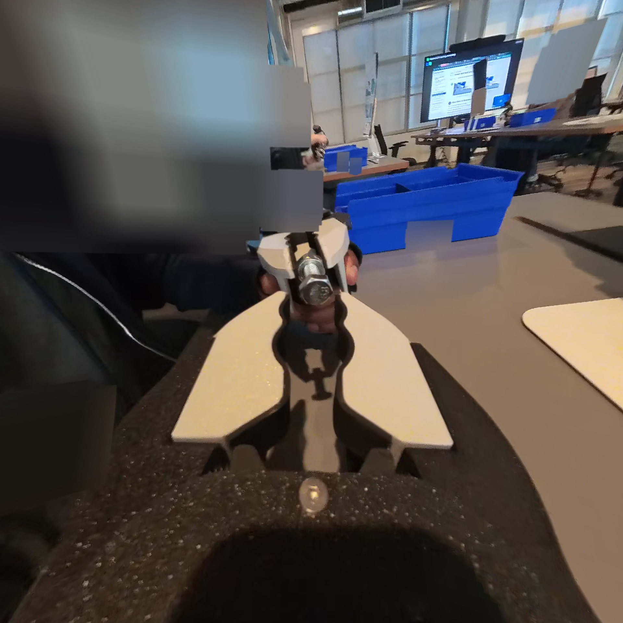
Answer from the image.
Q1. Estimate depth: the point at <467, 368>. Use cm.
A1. ~24.4 cm

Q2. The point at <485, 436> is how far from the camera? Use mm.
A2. ~65 mm

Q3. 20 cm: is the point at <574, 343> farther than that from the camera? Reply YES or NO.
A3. YES

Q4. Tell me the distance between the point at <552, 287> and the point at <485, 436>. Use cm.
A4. ~37.1 cm

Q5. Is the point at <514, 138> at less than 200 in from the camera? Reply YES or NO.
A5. YES

